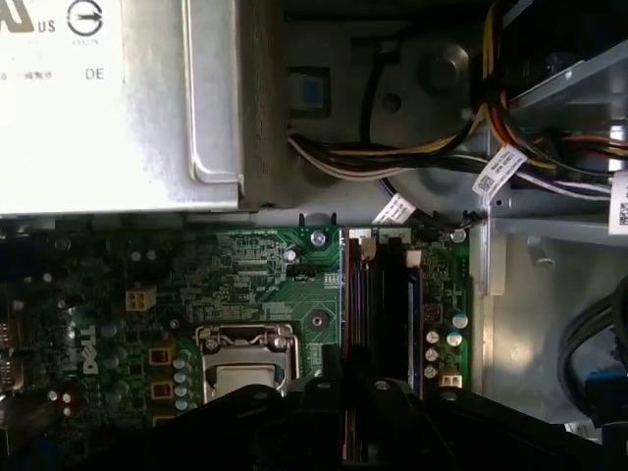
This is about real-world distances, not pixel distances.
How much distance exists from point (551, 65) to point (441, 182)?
85 millimetres

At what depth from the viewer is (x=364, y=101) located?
0.20 meters

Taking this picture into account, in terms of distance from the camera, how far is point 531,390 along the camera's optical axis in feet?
0.74

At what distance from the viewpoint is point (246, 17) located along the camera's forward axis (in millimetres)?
60

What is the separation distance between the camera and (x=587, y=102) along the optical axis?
0.14m

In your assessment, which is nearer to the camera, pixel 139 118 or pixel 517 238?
pixel 139 118

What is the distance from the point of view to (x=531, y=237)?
21.2 centimetres

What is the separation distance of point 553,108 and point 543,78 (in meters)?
0.02

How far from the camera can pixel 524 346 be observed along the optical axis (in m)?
0.22

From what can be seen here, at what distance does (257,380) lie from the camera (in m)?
0.20

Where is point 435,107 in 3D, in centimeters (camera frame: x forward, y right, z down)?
(20.6, 6.4, -7.1)

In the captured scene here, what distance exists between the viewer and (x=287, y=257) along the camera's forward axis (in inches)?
7.88

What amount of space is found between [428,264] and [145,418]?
0.17 metres

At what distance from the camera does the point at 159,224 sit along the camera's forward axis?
0.668 ft

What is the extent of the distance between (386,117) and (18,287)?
20.2 cm

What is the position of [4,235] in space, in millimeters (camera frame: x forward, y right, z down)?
(183, -148, -2)

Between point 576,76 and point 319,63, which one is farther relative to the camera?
point 319,63

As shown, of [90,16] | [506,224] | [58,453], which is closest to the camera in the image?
[90,16]

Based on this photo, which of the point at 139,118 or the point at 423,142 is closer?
the point at 139,118

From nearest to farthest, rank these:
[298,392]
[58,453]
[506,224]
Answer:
1. [298,392]
2. [506,224]
3. [58,453]

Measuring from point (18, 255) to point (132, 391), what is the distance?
89 mm

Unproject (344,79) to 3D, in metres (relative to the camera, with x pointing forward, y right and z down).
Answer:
(0.204, 0.016, -0.084)

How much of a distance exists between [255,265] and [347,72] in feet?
0.37
